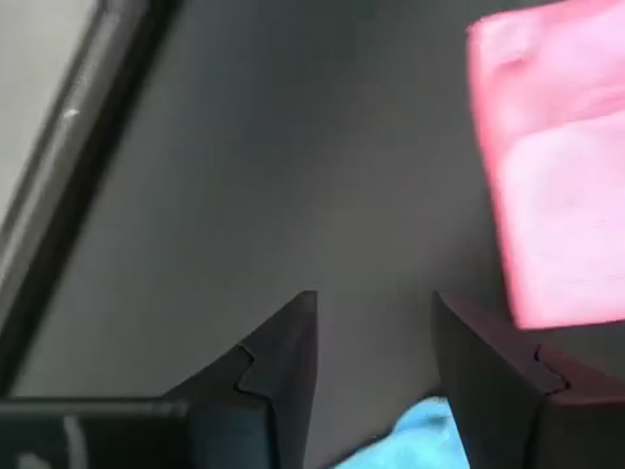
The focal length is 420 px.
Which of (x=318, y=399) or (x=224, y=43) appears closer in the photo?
(x=318, y=399)

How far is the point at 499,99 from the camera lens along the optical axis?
23.2 centimetres

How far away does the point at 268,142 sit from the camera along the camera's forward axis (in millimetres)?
284

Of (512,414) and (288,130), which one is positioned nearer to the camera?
(512,414)

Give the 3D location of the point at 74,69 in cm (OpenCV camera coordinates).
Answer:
(-19.0, -13.2, 34.7)

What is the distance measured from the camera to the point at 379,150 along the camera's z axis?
25.7 cm

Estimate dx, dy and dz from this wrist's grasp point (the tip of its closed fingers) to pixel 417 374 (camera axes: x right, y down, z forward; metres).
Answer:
(0.043, 0.060, 0.127)

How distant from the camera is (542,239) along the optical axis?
0.214m

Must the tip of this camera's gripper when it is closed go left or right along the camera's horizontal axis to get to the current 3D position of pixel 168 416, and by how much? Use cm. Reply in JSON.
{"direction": "left", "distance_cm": 2.9}

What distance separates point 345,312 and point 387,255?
4.2 centimetres

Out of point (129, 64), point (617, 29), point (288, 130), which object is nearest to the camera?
point (617, 29)

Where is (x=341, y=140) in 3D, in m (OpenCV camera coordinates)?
(0.019, -0.060, 0.267)

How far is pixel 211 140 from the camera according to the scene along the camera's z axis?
0.300 m

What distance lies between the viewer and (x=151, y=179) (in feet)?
1.032

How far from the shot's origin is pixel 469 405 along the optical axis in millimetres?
80

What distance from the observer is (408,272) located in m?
0.244

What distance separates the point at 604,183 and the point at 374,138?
0.128m

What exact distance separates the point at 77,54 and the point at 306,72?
8.04 inches

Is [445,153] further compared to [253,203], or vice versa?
[253,203]

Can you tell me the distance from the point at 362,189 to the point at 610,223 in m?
0.134

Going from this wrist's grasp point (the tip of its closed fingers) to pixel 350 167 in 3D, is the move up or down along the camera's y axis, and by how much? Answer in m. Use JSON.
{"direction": "up", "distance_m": 0.062}

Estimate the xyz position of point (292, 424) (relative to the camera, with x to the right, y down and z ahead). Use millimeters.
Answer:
(-3, 33, 74)

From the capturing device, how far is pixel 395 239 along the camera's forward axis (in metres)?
0.248

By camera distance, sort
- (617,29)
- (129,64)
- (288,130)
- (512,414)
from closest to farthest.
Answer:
(512,414), (617,29), (288,130), (129,64)

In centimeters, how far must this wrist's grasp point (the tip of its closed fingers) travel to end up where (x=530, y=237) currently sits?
14.7

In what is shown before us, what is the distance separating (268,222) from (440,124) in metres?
0.123

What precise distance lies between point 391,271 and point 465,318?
16.4 cm
